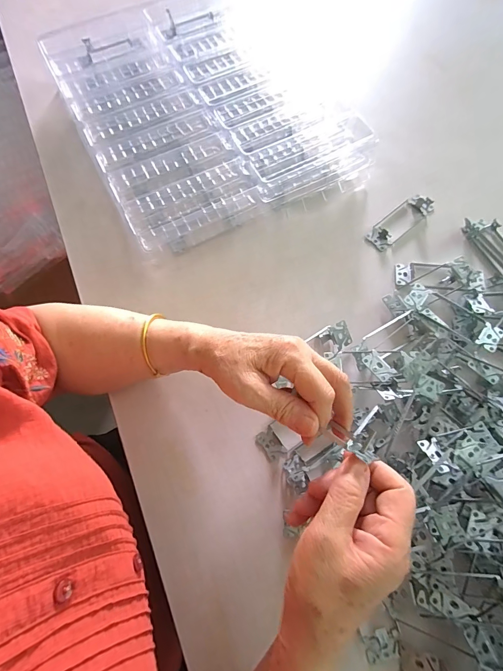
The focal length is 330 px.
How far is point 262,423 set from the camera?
0.37 metres

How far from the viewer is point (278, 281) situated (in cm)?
42.7

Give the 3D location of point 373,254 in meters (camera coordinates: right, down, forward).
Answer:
(0.162, -0.105, 0.439)

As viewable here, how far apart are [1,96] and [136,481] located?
82.7 cm

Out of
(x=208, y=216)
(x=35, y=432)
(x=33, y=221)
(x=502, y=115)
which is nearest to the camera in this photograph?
(x=35, y=432)

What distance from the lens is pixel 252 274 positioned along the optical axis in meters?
0.43

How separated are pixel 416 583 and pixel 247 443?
0.655ft

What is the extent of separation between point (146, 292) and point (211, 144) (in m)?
0.23

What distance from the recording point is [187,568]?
31.6cm

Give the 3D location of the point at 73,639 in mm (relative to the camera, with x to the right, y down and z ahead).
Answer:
(-111, 190, 201)

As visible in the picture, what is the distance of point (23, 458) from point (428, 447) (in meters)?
0.34

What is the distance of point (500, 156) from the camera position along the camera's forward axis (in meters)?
0.48

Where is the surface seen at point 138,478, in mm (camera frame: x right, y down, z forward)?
(-121, 154, 350)

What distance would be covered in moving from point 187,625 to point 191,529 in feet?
0.26

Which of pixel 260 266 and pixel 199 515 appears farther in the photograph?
pixel 260 266

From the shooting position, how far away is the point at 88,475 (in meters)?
0.26

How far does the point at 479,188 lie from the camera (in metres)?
0.47

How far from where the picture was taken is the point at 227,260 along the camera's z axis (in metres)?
0.44

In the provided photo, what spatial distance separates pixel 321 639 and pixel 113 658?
13.4 cm

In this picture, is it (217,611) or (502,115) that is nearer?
(217,611)

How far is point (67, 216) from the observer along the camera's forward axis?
0.49 metres

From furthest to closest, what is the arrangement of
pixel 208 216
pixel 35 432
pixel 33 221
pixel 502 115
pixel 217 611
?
pixel 33 221 → pixel 502 115 → pixel 208 216 → pixel 217 611 → pixel 35 432

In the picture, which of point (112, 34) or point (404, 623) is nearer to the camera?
point (404, 623)
